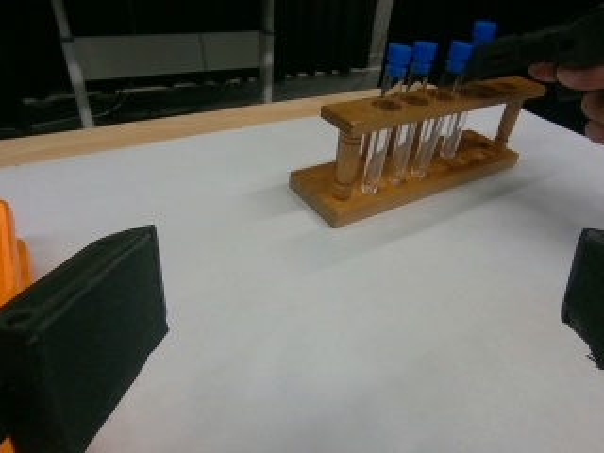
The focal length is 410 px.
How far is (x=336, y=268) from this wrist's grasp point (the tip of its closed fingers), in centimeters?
16.8

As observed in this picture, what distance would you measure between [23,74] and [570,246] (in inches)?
85.77

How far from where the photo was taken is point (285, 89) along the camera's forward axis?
2317 mm

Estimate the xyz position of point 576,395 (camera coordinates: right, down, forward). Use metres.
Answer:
(0.149, 0.092, 0.212)

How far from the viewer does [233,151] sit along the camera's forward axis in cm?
40.0

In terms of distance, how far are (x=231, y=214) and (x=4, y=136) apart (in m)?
1.755

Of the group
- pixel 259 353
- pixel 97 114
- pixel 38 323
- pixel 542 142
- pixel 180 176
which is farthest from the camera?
pixel 97 114

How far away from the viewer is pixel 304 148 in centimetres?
42.0

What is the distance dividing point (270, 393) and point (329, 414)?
30 millimetres

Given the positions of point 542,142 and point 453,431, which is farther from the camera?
point 542,142

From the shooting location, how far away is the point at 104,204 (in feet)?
1.040

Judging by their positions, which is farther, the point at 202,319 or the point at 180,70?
the point at 180,70

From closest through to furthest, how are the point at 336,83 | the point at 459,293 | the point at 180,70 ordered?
1. the point at 459,293
2. the point at 180,70
3. the point at 336,83

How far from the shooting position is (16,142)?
1.382 ft

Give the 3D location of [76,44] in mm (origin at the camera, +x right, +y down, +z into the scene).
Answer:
(-783, -634, 1463)

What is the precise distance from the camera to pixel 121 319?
0.246 feet

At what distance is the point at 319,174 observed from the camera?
348 millimetres

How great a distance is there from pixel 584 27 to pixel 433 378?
0.239 metres

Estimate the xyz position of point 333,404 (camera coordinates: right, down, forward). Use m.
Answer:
(0.016, 0.088, 0.201)

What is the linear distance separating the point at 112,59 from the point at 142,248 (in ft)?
5.683

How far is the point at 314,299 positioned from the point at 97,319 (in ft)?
0.638

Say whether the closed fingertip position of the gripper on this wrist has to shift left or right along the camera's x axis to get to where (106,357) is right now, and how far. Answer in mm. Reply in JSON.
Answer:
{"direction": "left", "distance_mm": 49}

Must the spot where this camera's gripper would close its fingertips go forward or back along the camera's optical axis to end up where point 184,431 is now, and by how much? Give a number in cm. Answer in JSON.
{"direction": "forward", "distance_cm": 7.4}

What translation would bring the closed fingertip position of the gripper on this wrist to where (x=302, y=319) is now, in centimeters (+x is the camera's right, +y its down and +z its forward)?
(-1.5, 4.7, 12.9)

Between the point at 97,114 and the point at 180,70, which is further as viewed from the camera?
the point at 97,114

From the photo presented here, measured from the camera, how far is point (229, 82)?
2.281 m

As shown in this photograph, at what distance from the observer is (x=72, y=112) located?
1879mm
